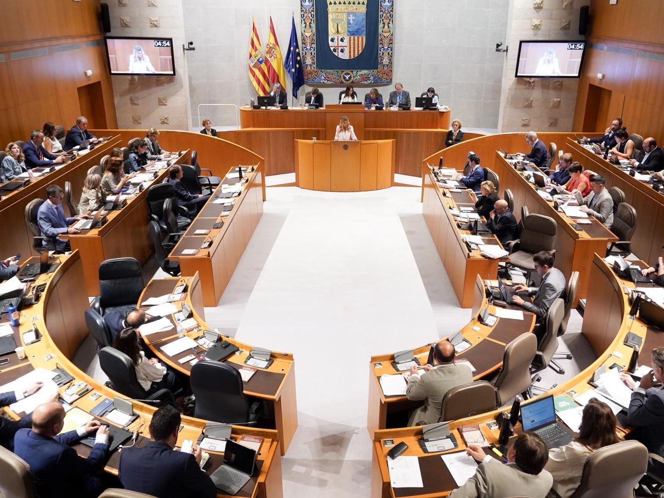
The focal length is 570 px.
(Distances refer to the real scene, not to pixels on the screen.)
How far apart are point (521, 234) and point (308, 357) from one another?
12.7 feet

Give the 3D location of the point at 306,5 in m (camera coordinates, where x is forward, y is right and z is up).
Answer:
(16.72, -0.74, 7.17)

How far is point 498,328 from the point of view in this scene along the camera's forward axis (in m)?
5.89

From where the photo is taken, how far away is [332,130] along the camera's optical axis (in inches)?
563

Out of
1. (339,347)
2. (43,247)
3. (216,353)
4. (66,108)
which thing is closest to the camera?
(216,353)

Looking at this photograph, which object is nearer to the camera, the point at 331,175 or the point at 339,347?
the point at 339,347

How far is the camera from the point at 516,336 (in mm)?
5743

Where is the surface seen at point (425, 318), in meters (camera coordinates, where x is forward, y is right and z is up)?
(7.75, 1.29, -0.95)

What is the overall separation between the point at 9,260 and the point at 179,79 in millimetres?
10705

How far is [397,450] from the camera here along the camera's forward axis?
163 inches

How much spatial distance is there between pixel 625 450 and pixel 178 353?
391 centimetres

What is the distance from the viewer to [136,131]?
14.1 m

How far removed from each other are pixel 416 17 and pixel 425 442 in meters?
15.2

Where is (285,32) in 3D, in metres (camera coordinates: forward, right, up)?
(17.26, -1.42, 6.56)

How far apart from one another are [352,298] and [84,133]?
8439mm

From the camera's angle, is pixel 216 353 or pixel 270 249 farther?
pixel 270 249

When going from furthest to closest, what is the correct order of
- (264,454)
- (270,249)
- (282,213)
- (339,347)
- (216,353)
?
(282,213) > (270,249) > (339,347) > (216,353) > (264,454)

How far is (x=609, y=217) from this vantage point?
8599mm

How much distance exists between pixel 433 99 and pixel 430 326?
351 inches

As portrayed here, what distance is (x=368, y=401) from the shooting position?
6.02 meters

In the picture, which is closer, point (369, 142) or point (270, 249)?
point (270, 249)

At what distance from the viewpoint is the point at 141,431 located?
4438 mm

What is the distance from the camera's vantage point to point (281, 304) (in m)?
8.13
